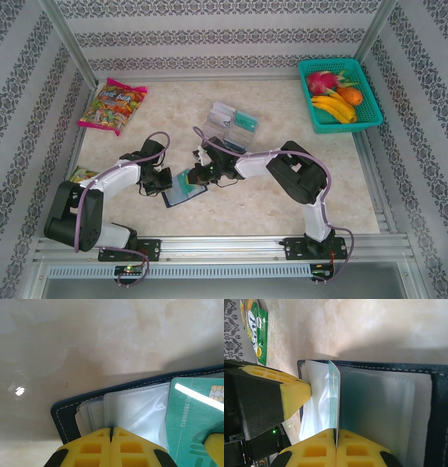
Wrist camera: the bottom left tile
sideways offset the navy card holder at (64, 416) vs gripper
Just about 2.8 cm left.
